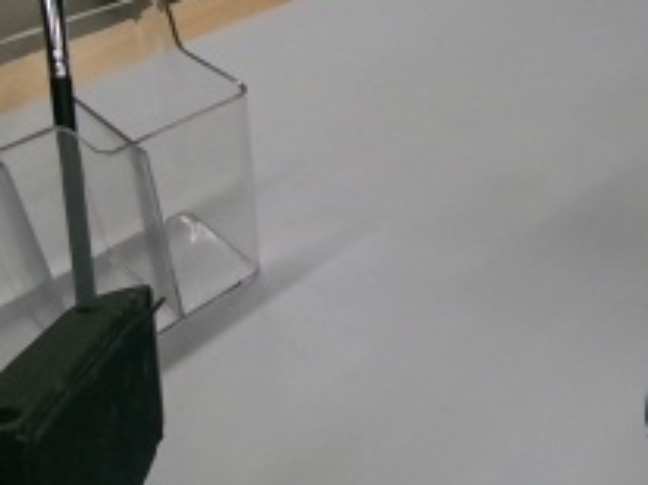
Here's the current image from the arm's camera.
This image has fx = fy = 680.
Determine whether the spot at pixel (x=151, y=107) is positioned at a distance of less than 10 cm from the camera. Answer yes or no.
No

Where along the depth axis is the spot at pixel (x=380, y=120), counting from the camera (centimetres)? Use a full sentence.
The estimated depth of the spot at pixel (x=380, y=120) from the camera is 38.0 cm.

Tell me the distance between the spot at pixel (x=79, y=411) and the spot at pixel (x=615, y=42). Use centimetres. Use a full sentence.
The 3D distance between the spot at pixel (x=79, y=411) and the spot at pixel (x=615, y=42) comes to 46.5 cm.

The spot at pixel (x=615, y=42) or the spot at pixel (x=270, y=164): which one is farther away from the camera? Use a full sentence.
In this photo, of the spot at pixel (x=615, y=42) and the spot at pixel (x=270, y=164), the more distant one is the spot at pixel (x=615, y=42).

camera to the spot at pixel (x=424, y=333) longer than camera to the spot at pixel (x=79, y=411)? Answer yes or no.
Yes

